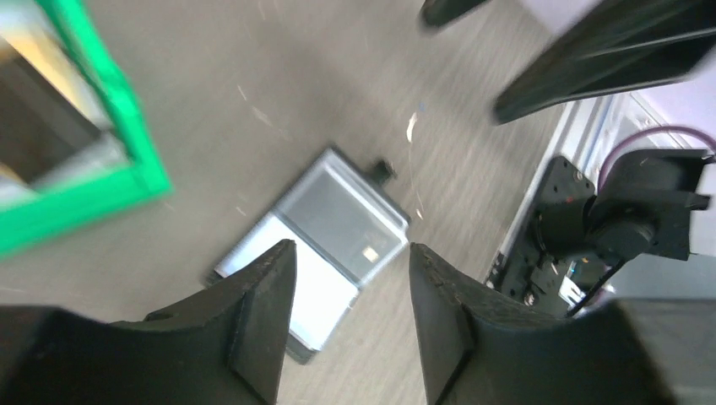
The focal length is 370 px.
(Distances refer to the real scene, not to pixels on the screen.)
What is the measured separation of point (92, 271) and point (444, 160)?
0.317 meters

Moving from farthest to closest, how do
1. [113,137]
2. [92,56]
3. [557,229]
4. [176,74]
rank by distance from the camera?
[557,229] > [176,74] > [113,137] > [92,56]

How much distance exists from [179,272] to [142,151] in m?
0.094

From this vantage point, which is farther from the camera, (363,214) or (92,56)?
(363,214)

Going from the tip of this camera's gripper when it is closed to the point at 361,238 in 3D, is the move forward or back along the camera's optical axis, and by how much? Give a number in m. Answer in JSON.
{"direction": "forward", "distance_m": 0.147}

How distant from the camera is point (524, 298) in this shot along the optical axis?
14.68 inches

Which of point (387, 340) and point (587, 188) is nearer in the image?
point (387, 340)

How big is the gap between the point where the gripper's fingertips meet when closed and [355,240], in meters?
0.147

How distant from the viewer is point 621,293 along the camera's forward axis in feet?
1.427

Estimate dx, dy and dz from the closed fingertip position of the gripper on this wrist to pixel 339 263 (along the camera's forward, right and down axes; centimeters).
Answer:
(14.9, -1.2, 3.0)

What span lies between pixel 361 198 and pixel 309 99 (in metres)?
0.111

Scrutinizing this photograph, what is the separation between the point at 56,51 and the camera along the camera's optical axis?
247 mm

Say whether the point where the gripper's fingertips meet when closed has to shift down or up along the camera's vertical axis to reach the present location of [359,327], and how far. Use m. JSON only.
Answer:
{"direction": "down", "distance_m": 0.086}

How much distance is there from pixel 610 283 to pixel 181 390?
1.641ft

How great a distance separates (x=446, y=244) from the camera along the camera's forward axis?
36.0 cm

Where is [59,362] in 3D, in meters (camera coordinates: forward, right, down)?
(0.043, -0.036, 0.019)

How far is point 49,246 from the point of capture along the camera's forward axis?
0.241 m

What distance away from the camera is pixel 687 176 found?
0.276 metres

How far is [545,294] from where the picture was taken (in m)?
0.382

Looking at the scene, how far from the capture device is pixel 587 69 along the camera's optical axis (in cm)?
13.1

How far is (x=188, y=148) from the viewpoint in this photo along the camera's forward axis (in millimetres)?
288

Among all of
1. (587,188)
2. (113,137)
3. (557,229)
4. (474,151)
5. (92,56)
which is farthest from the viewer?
(587,188)

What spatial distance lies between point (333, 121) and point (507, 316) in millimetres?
290

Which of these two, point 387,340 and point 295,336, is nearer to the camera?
point 295,336

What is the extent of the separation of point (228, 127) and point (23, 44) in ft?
0.450

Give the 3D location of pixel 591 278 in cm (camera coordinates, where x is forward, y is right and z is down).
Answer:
(41.7, 27.0, 8.5)

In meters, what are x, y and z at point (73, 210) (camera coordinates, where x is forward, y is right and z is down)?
(0.219, -0.173, 0.003)
